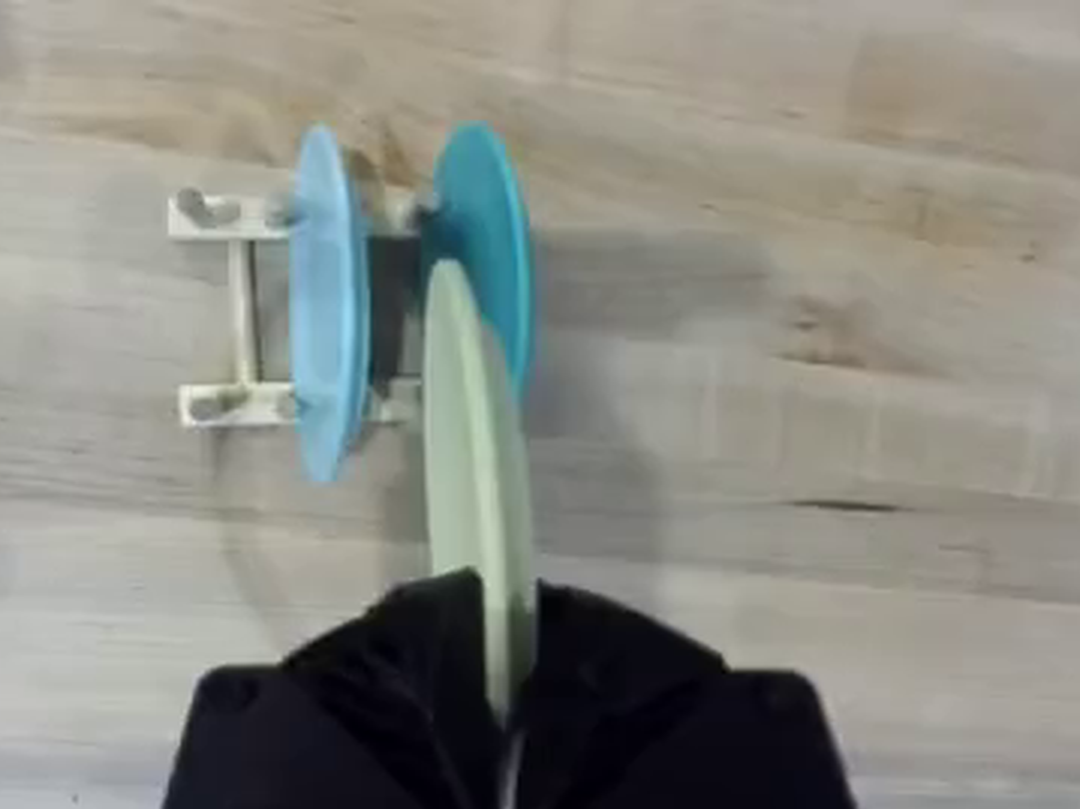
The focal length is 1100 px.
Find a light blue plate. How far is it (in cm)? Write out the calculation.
Location: (332, 227)
Edges: (329, 133), (329, 479)
Apparent span = 479 - 133 = 346 px
True span ≈ 10.6 cm
Distance from the camera = focal length * true span / apparent span = 1100 * 10.6 / 346 = 33.7 cm
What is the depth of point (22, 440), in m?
0.413
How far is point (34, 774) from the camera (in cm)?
43.3
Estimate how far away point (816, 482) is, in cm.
47.0
